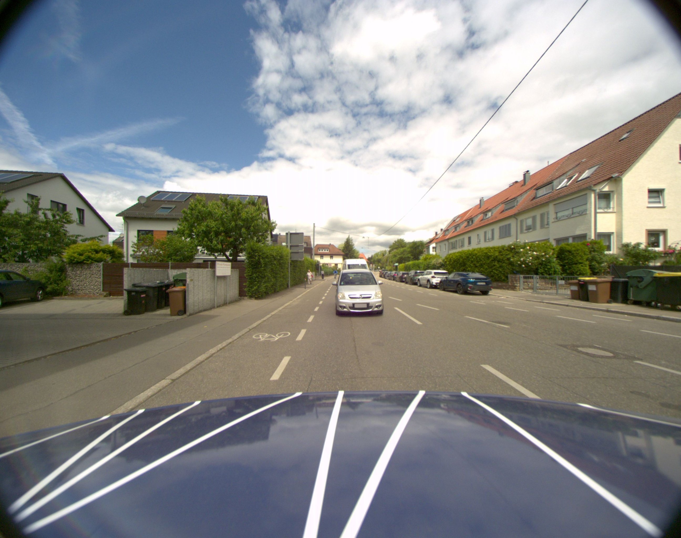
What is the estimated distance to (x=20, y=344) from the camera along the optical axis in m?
5.38

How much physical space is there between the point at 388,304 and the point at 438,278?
10.0 m

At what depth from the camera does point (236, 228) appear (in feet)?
45.4

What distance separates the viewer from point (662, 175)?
635 inches

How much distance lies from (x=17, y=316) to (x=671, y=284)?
23054 mm

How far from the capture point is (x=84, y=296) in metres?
12.8

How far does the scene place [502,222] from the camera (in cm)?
2965

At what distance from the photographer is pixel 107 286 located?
12820mm

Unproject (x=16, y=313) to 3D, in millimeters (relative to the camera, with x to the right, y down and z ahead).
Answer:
(-12714, 1627, 9349)

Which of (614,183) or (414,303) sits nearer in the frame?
(414,303)

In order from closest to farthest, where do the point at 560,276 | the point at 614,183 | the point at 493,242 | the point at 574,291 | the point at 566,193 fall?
the point at 574,291, the point at 560,276, the point at 614,183, the point at 566,193, the point at 493,242

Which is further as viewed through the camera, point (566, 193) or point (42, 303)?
point (566, 193)

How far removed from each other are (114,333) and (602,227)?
1058 inches

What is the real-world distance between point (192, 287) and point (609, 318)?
1488 centimetres

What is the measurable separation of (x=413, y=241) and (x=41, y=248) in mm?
49485

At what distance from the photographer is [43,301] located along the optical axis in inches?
467

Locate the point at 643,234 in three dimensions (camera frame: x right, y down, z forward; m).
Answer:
(20.46, -2.49, 16.21)

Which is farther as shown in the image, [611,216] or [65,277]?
[611,216]

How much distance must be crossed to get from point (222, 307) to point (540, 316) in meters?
12.5

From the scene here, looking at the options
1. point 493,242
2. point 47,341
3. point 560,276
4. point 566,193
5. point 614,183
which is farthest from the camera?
point 493,242

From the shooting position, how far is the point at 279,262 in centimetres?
1580

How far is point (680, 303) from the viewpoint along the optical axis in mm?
8054

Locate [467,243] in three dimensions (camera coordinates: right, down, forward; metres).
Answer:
(20.50, -4.67, 39.20)
